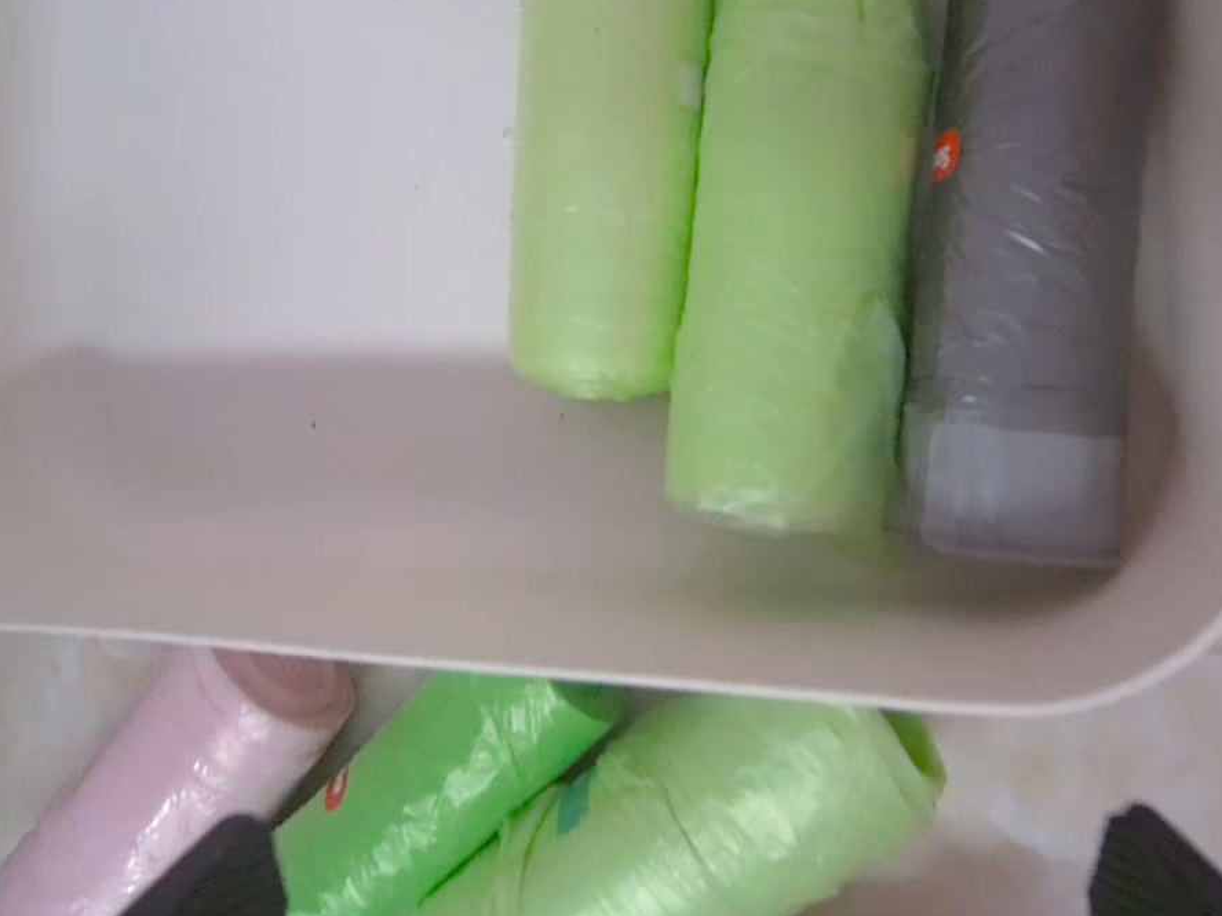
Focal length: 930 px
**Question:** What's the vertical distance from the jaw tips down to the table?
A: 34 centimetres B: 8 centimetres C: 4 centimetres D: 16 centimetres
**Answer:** D: 16 centimetres

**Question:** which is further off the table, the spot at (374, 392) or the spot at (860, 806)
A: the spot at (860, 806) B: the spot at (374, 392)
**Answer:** A: the spot at (860, 806)

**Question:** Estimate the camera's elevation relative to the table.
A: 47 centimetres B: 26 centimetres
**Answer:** B: 26 centimetres

